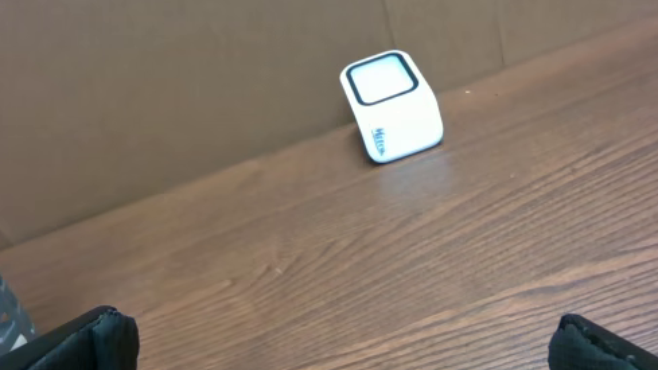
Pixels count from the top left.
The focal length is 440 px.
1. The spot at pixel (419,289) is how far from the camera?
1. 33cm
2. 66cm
1
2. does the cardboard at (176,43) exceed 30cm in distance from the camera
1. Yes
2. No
1
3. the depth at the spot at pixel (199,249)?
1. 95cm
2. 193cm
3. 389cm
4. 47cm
4
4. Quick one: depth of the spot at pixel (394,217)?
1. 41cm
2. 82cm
1
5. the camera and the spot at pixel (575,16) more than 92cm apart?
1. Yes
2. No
2
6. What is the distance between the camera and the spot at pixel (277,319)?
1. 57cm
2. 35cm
2
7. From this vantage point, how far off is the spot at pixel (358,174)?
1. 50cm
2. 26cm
1
